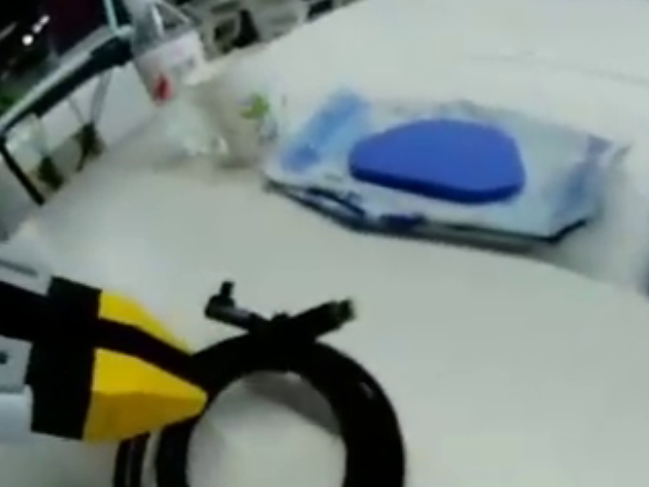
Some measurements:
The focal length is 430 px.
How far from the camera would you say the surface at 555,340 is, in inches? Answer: Looks like 5.8 inches.
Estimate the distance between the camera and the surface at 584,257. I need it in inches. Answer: Approximately 6.8 inches.
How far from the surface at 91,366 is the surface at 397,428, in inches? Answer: It comes to 4.0 inches.
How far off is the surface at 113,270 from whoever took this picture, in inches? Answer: Around 11.6 inches.
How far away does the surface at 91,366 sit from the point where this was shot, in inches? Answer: It's roughly 4.7 inches from the lens.
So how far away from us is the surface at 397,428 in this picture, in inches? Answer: 5.2 inches, roughly.
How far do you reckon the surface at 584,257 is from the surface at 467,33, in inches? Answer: It comes to 16.5 inches.
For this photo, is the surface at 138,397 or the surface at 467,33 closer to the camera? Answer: The surface at 138,397 is closer.
